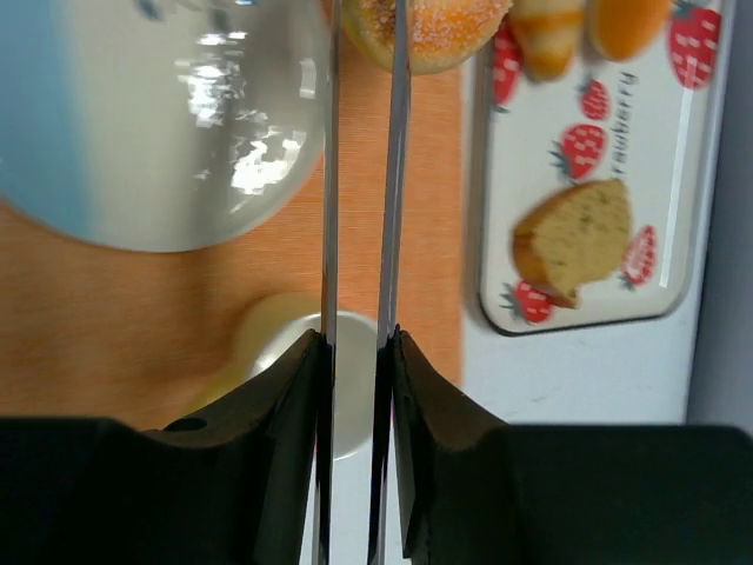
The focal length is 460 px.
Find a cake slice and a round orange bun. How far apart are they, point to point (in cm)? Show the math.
Cake slice: at (571, 241), depth: about 38.4 cm
Round orange bun: at (451, 28), depth: about 19.9 cm
Gap across the image: about 15.0 cm
Depth gap = 38.4 - 19.9 = 18.5 cm
Distance = sqrt(gap across the image^2 + depth gap^2) = sqrt(15.0^2 + 18.5^2) = 23.8 cm
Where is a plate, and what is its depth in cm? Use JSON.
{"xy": [162, 120], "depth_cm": 26.0}
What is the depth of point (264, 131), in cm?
28.3
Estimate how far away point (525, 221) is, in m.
0.38
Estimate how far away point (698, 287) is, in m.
0.51
